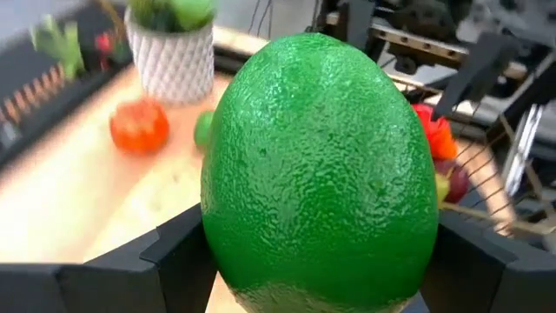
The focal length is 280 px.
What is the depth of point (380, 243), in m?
0.064
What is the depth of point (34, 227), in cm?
32.1
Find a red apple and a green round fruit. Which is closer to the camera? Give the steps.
Red apple: at (448, 169), depth ~ 39.2 cm
Green round fruit: at (319, 207), depth ~ 6.3 cm
Depths: 6.3 < 39.2
Closer: green round fruit
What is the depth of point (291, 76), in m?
0.069
